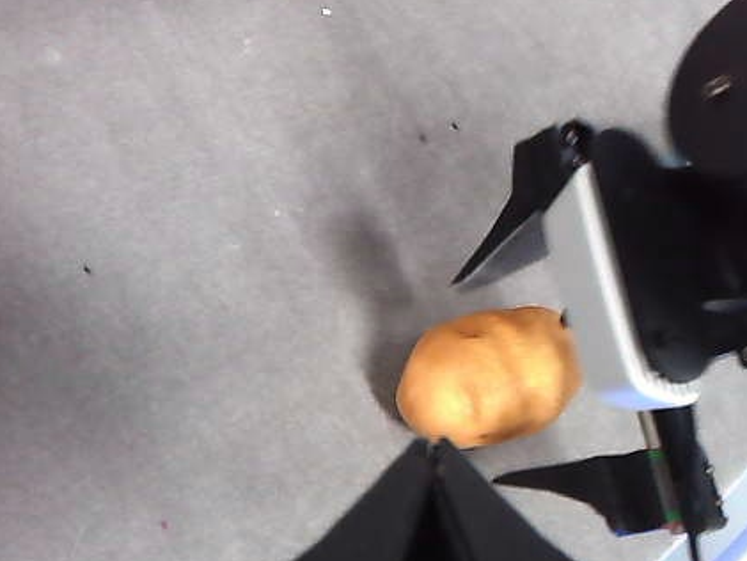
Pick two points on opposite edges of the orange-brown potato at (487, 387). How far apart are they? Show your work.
Actual size ≈ 5.9 cm
Edge pixels: (472, 312), (499, 443)
Apparent size = sqrt((499 - 472)^2 + (443 - 312)^2) = 134 px
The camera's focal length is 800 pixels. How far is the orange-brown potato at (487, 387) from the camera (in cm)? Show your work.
Depth = focal length * actual size / apparent size = 800 * 5.9 / 134 = 35.2 cm
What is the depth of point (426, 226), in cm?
42.5
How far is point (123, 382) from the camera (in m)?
0.331
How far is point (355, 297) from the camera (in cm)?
39.2
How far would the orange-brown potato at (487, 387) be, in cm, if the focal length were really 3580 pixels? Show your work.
Depth = focal length * actual size / apparent size = 3580 * 5.9 / 134 = 157.6 cm
